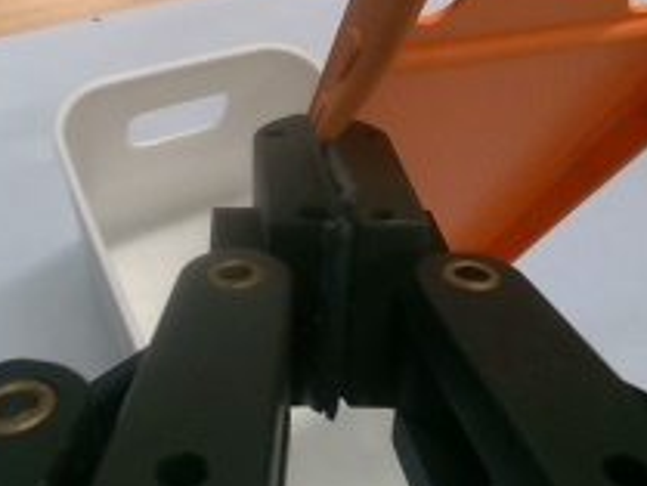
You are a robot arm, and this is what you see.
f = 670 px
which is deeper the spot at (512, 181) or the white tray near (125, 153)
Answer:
The white tray near (125, 153)
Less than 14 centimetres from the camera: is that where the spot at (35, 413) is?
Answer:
Yes
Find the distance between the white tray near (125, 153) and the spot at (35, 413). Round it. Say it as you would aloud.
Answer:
Twenty centimetres
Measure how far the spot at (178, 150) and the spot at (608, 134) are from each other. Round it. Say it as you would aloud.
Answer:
Sixteen centimetres
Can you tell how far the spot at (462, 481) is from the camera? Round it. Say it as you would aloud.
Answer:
Eight centimetres
